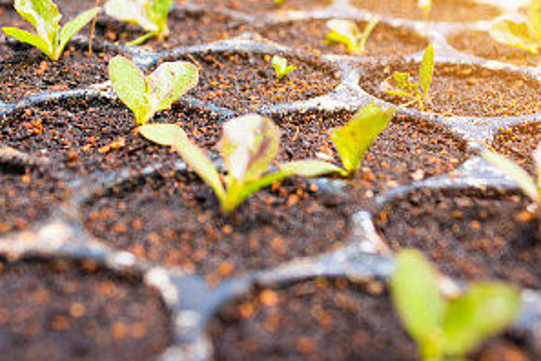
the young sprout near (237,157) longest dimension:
1.3 inches.
